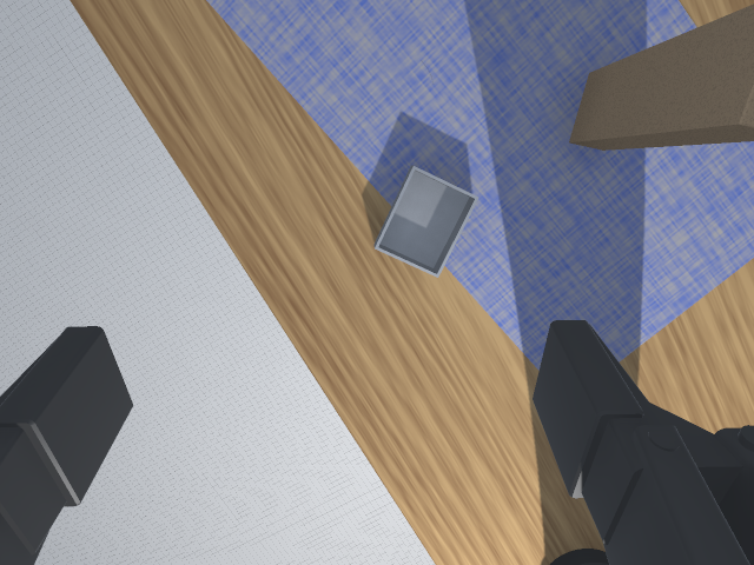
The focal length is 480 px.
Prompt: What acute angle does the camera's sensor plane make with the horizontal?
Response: about 14 degrees

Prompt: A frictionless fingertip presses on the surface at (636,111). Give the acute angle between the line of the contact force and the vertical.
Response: about 90 degrees

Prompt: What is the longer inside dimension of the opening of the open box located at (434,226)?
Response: about 68 mm

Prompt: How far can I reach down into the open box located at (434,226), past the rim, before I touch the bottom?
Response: about 22 mm

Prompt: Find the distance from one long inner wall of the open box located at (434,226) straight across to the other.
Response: about 53 mm

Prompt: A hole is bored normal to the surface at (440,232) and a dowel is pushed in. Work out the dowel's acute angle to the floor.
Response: about 90 degrees

